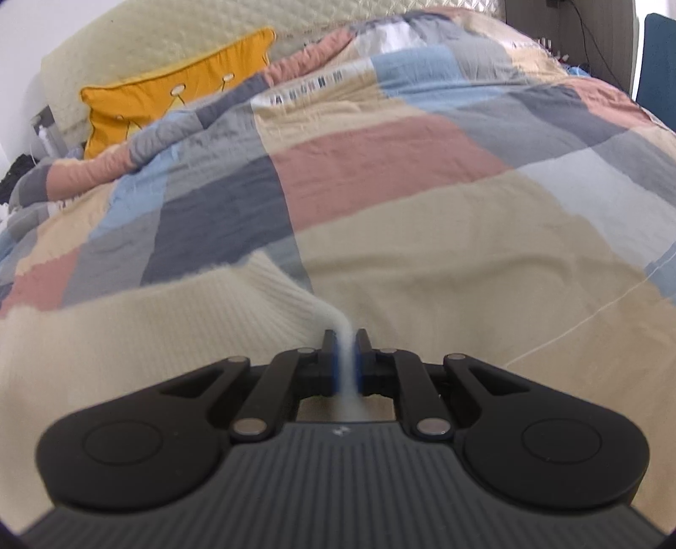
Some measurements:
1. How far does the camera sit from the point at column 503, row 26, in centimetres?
60.5 cm
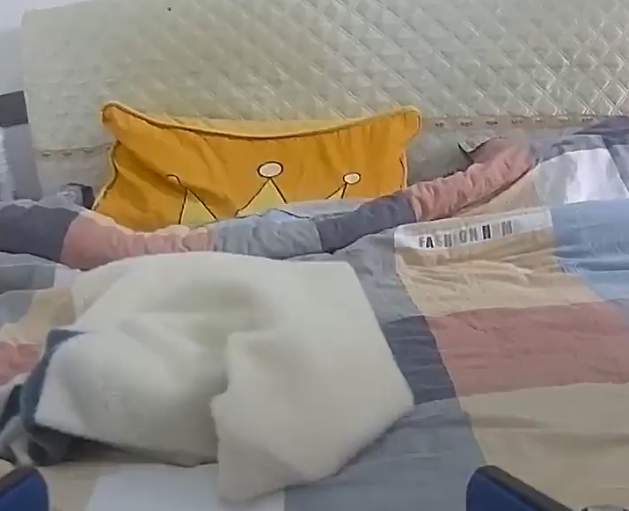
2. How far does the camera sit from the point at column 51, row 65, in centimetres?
141.7 cm
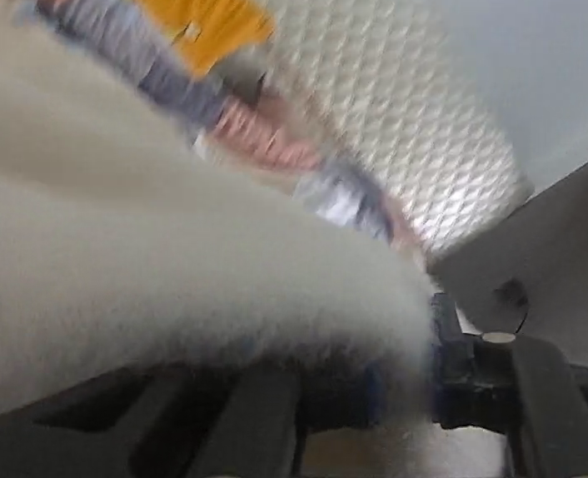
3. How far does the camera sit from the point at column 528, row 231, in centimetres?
184.7 cm
